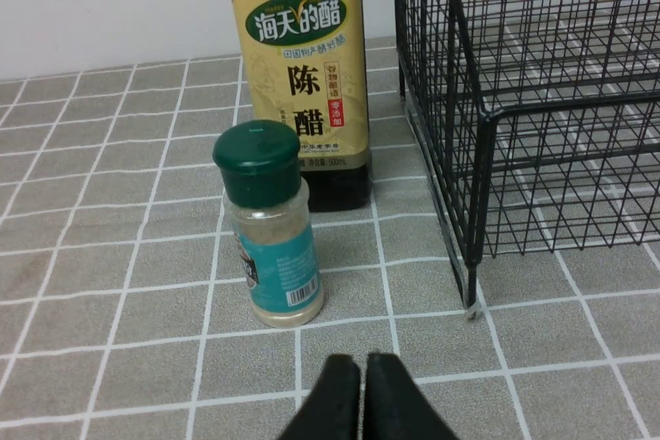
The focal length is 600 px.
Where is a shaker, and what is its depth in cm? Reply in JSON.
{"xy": [270, 226], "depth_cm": 25.6}
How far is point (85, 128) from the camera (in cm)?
47.0
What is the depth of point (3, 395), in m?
0.285
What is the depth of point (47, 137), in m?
0.464
